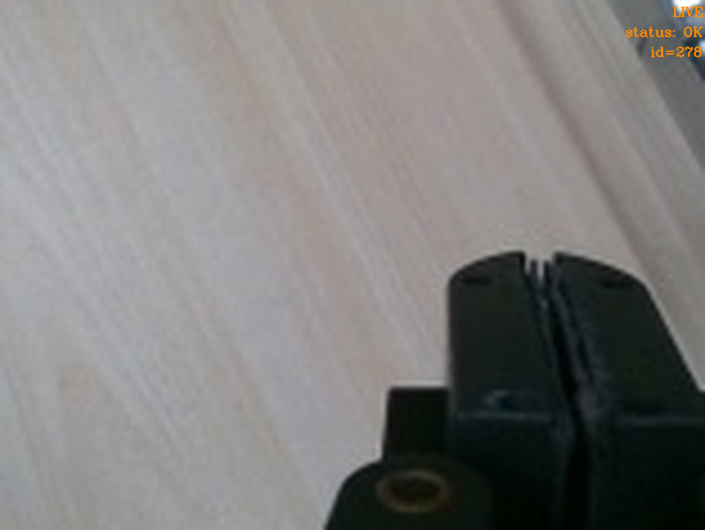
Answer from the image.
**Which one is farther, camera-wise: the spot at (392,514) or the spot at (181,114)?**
spot at (181,114)

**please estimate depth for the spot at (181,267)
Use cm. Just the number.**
22.9

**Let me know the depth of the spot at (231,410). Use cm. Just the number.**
22.3

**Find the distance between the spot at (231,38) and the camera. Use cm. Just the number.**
23.4

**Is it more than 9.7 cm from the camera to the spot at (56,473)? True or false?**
true

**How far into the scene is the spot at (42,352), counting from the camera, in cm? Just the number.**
23.1

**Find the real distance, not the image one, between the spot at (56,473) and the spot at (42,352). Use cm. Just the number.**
2.8

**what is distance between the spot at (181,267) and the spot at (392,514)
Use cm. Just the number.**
16.6

